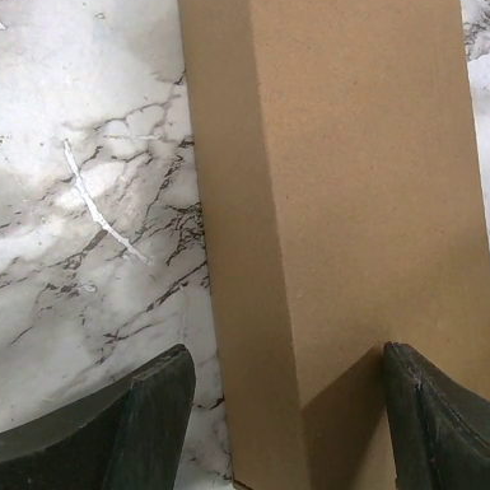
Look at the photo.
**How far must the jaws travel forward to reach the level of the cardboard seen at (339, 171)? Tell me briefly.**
Estimated 3.7 cm.

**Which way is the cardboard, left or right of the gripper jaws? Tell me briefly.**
Hmm, right.

